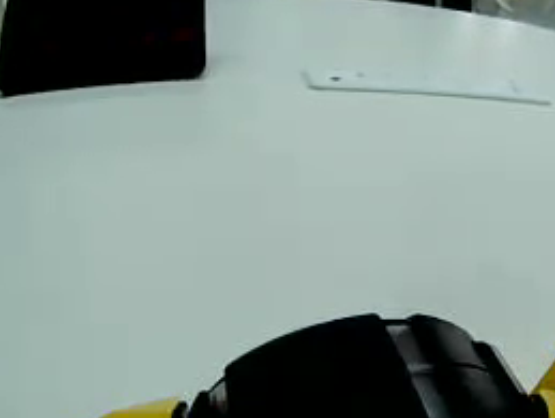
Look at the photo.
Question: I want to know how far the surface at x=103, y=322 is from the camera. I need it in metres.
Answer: 0.192

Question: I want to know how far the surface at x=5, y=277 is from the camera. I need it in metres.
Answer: 0.208

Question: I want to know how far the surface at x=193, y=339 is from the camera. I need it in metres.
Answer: 0.188

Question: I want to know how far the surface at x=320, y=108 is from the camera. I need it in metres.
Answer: 0.390

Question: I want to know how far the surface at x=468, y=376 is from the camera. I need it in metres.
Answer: 0.083

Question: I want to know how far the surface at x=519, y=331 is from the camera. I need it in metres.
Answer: 0.190

